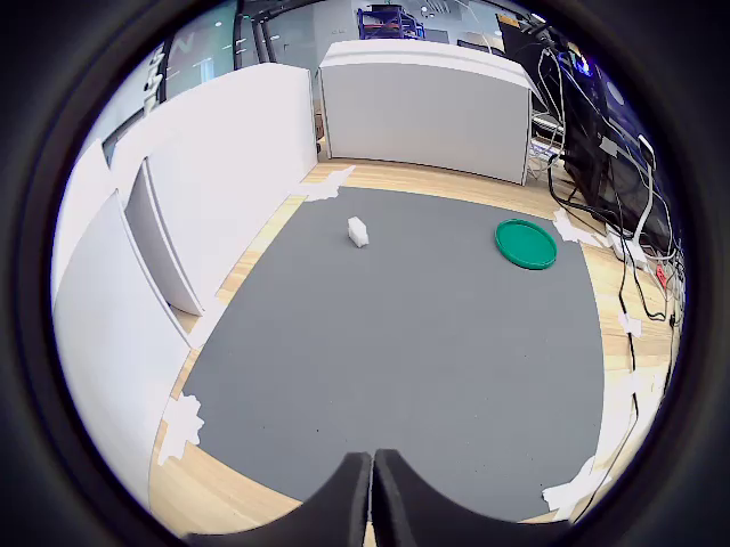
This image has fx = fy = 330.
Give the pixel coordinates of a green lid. (527, 245)
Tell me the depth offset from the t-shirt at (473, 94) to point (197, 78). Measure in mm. not visible
